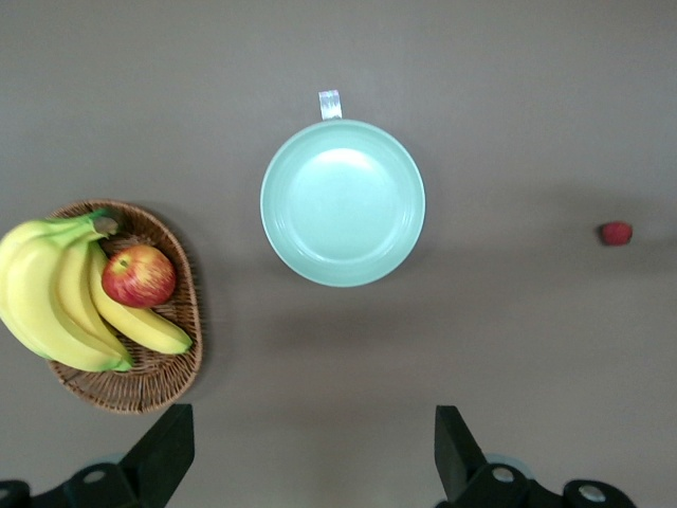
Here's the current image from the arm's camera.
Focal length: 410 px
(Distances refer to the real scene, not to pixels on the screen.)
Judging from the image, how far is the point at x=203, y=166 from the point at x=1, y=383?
Approximately 41.7 centimetres
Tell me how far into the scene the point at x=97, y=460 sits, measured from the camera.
Approximately 58.6 centimetres
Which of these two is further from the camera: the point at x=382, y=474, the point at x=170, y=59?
The point at x=382, y=474
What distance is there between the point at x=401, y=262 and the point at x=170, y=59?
Approximately 37.3 centimetres
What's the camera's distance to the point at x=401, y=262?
Approximately 53.0 centimetres
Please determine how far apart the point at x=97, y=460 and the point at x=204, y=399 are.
Approximately 18.9 centimetres
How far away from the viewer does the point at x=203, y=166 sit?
Approximately 50.7 centimetres
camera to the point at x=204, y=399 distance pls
Approximately 56.8 centimetres
